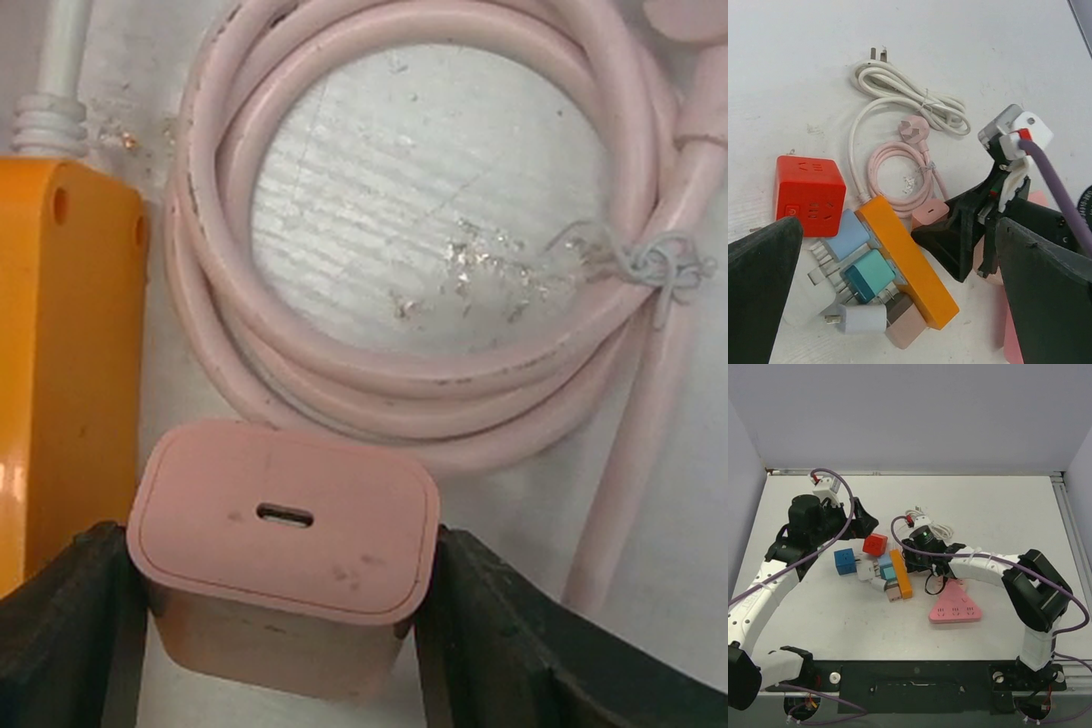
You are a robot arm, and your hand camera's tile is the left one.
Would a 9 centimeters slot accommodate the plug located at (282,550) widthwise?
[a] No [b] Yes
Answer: [b]
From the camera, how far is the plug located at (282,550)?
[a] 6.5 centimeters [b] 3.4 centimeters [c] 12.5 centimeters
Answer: [c]
